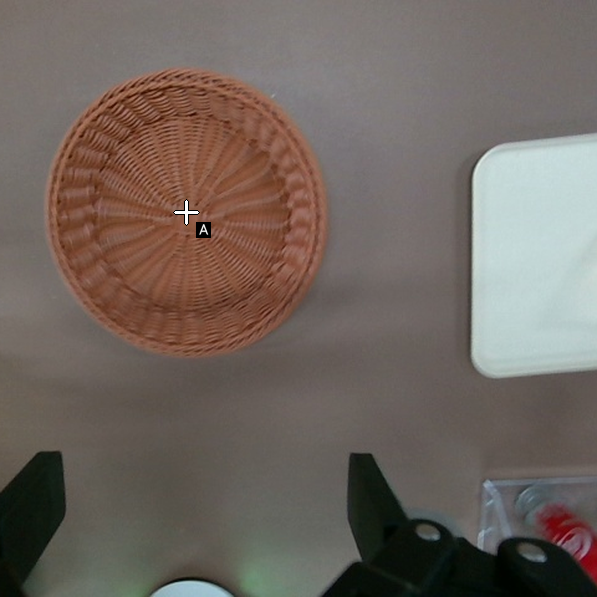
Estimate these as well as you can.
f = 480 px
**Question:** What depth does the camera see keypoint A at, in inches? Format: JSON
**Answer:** {"estimate_in": 21.3}

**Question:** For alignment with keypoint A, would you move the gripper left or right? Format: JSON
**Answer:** {"estimate": "left"}

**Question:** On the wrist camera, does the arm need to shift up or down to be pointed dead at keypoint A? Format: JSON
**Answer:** {"estimate": "up"}

